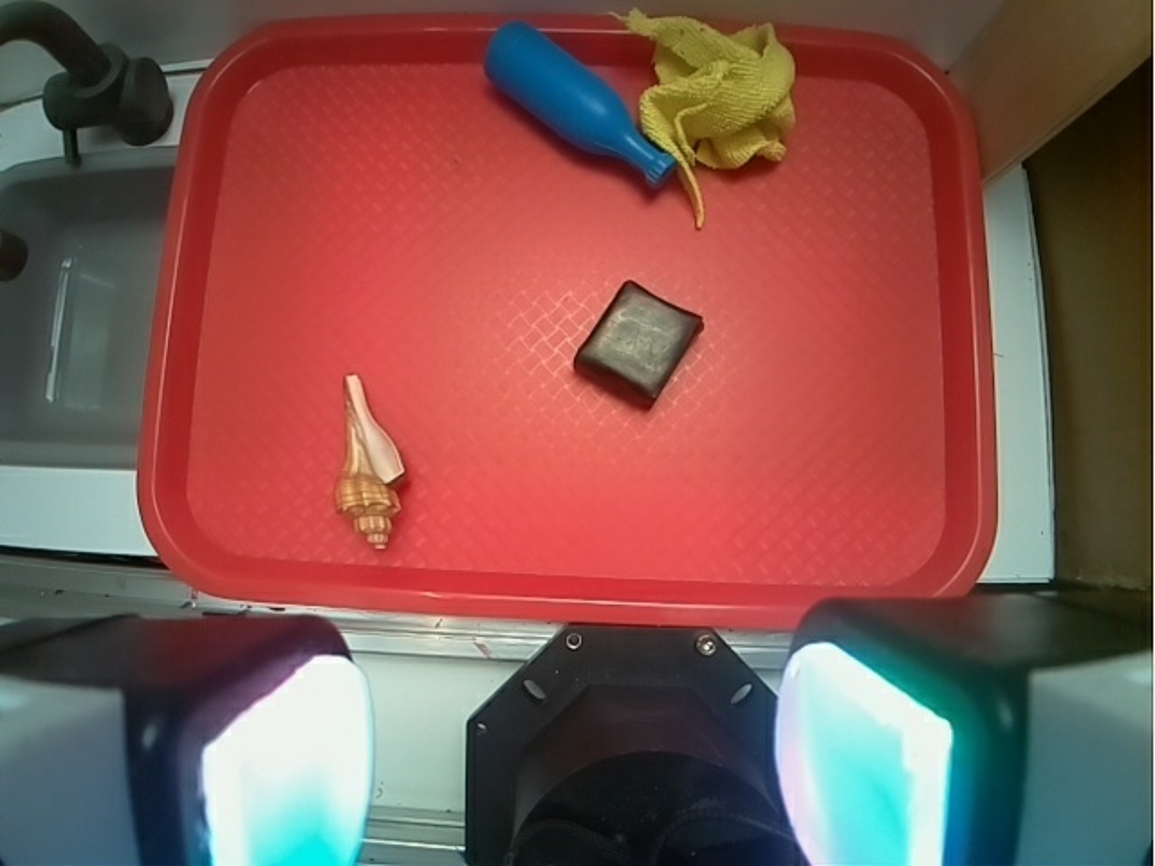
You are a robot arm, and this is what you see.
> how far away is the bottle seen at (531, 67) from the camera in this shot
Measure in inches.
11.0 inches
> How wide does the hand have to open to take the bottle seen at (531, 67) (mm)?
32 millimeters
